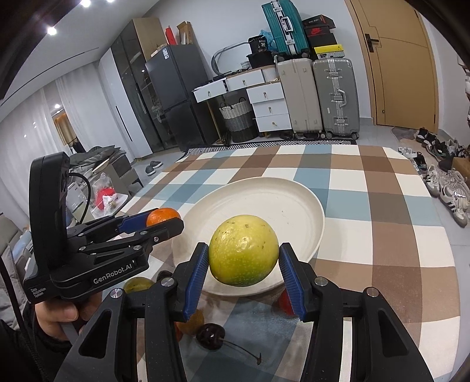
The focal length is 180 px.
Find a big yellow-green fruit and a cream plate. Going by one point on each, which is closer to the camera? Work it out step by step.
Big yellow-green fruit: at (243, 247), depth ≈ 10.1 cm
Cream plate: at (291, 208), depth ≈ 24.6 cm
Compare the depths: 10.1 < 24.6
Closer: big yellow-green fruit
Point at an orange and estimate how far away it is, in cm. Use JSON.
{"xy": [159, 215], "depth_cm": 18.2}
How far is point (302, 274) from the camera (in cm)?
8.3
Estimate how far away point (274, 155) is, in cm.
40.3
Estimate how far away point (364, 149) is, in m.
0.325
